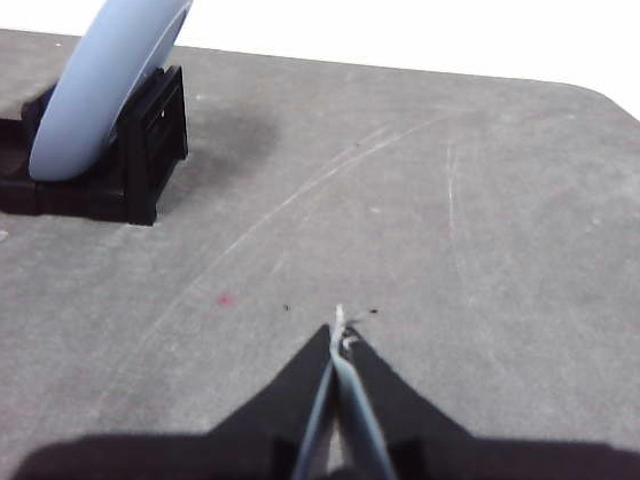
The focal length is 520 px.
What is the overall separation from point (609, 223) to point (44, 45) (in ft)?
2.25

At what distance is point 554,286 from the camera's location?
35.0cm

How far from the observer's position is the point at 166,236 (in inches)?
14.16

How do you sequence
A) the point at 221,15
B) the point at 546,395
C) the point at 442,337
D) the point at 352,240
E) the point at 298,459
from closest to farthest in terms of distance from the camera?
the point at 298,459 < the point at 546,395 < the point at 442,337 < the point at 352,240 < the point at 221,15

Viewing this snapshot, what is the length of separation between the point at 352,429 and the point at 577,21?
2.547ft

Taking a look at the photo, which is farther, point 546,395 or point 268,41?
point 268,41

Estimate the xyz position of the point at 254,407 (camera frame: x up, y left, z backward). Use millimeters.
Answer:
(-28, 11, -88)

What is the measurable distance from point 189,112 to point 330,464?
418 mm

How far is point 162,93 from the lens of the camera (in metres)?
0.37

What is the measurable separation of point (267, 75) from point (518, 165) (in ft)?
1.10

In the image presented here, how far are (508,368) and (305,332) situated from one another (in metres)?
0.12

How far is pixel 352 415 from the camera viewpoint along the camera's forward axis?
99 mm

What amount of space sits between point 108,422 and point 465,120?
499 mm

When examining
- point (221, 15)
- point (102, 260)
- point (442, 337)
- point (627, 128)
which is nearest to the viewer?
point (442, 337)

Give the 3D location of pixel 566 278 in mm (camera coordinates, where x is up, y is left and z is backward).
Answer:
(-27, -173, -359)

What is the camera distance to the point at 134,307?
299mm

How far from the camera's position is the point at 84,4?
2.305ft

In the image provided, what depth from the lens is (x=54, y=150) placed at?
1.004 ft

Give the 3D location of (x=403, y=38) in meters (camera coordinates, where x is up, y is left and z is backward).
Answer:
(0.285, -0.117, -0.727)

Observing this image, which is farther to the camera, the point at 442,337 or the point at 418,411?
the point at 442,337

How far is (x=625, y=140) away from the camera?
59.4 centimetres

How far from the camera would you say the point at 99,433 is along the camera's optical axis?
0.23 meters
